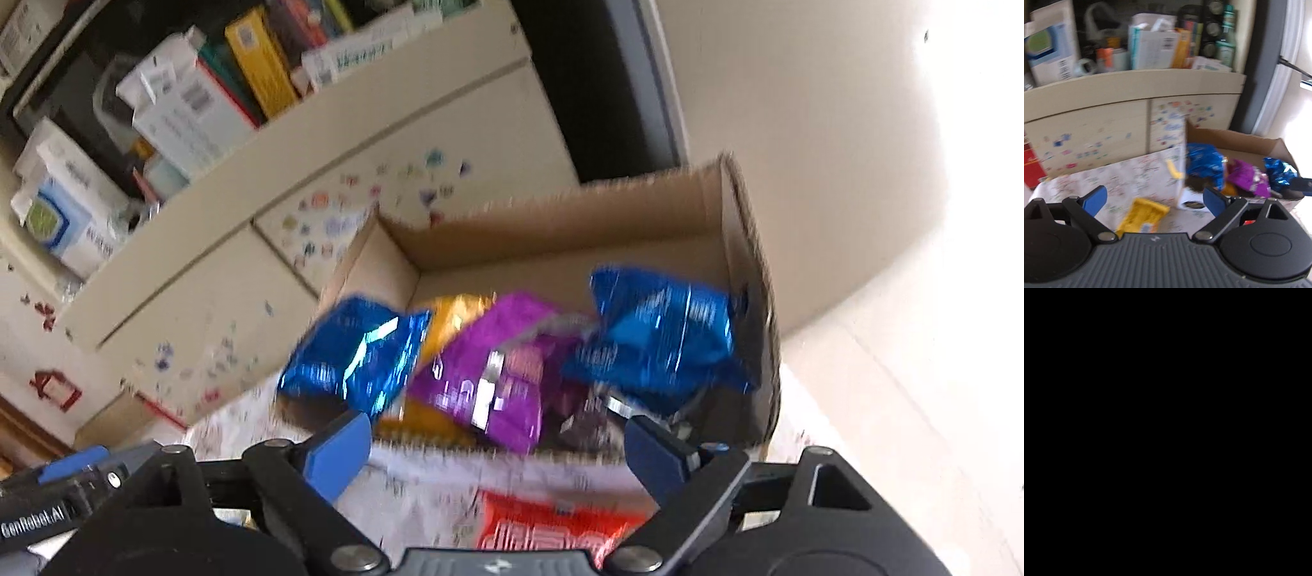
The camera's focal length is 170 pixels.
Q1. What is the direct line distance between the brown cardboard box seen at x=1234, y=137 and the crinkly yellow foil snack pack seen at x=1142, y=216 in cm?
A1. 29.8 cm

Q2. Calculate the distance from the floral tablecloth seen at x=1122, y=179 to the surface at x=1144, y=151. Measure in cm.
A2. 9.8 cm

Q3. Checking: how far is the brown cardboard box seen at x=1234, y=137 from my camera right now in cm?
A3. 41.0 cm

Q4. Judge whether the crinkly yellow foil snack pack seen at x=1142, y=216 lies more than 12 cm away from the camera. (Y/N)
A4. Y

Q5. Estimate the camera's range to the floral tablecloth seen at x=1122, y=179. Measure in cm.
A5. 34.1 cm

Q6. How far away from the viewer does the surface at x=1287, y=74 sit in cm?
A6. 31.7 cm

